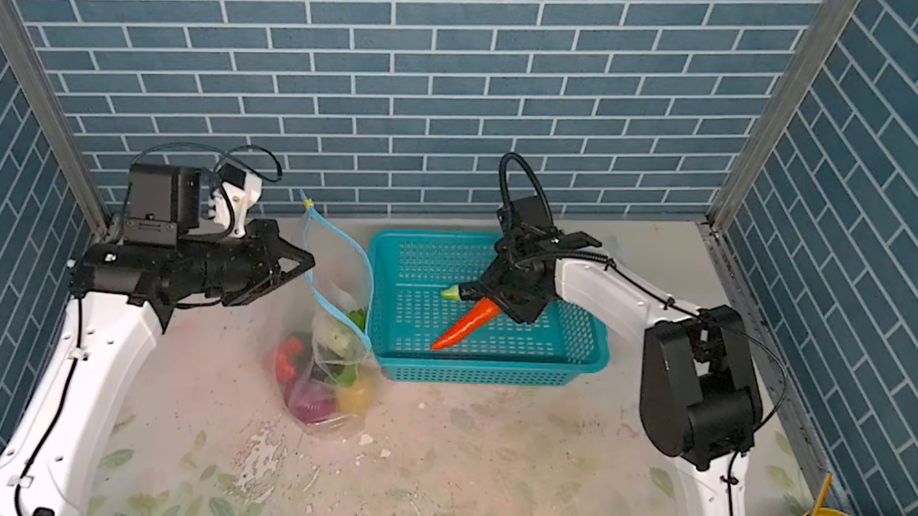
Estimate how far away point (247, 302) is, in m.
0.719
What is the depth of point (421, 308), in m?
1.101
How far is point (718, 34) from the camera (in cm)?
98.4
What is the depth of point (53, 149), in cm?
111.0
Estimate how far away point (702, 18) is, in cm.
96.9
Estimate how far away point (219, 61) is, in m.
1.016
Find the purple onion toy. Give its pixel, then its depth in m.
(311, 401), 0.918 m
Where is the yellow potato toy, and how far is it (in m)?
(359, 393), 0.912 m
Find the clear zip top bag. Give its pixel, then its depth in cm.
(334, 380), 83.8 cm
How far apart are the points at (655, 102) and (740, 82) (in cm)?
13.4
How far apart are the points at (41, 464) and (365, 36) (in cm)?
76.0
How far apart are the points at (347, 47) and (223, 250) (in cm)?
48.2
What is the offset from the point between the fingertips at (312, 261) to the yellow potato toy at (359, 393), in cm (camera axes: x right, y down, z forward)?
4.9, 18.2, 14.9
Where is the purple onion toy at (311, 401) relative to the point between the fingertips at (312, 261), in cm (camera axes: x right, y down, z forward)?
-1.9, 19.5, 15.5
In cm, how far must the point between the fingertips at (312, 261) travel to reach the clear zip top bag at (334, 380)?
17.0
